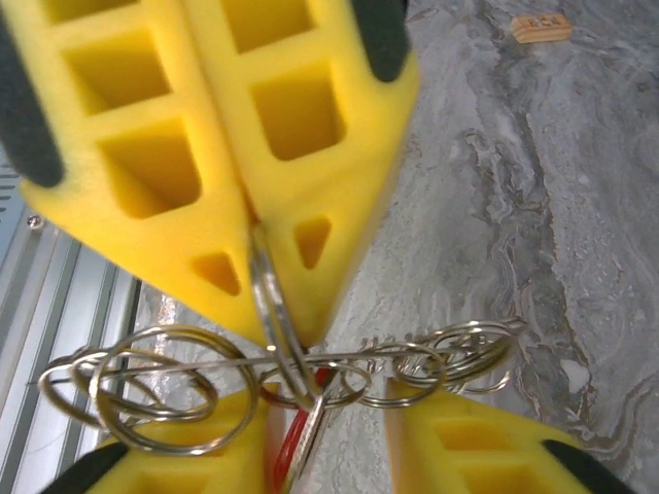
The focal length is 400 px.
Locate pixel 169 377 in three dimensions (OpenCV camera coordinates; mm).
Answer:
(-101, 81, 250)

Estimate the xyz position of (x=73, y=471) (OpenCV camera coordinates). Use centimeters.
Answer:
(-3.7, 3.3, 5.8)

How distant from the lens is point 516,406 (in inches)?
10.00

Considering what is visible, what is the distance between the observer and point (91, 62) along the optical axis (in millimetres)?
48

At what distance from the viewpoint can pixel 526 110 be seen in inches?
15.44

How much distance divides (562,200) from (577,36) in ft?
0.829

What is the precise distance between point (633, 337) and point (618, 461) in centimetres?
8.7

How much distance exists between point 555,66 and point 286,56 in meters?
0.487

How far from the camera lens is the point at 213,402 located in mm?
77

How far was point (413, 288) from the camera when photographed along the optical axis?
0.291 meters

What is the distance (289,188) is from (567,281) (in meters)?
0.313

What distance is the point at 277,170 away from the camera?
0.162ft

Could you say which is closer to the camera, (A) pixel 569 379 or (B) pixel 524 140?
(A) pixel 569 379

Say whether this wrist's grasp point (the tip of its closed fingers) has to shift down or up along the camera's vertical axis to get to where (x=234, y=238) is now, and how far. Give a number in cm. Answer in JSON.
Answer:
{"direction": "up", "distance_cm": 3.7}

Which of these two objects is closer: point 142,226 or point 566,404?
point 142,226

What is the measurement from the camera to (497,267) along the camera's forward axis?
0.304 metres

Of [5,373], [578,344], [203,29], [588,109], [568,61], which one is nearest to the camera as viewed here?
[203,29]

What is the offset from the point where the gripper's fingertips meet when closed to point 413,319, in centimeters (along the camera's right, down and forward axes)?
(5.6, 1.5, 18.6)

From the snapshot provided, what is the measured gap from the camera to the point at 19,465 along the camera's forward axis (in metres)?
0.223

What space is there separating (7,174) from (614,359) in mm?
473

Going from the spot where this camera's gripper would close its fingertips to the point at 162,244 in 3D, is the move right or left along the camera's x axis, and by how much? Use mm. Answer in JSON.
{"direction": "left", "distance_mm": 22}

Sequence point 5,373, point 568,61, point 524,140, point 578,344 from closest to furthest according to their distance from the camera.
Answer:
point 5,373 → point 578,344 → point 524,140 → point 568,61

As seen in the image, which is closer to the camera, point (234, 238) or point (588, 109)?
point (234, 238)

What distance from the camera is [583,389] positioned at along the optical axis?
10.31 inches

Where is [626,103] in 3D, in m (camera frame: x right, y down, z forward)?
(0.303, -0.148, 0.407)

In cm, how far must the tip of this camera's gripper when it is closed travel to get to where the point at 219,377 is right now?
17.9

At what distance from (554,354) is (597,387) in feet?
0.105
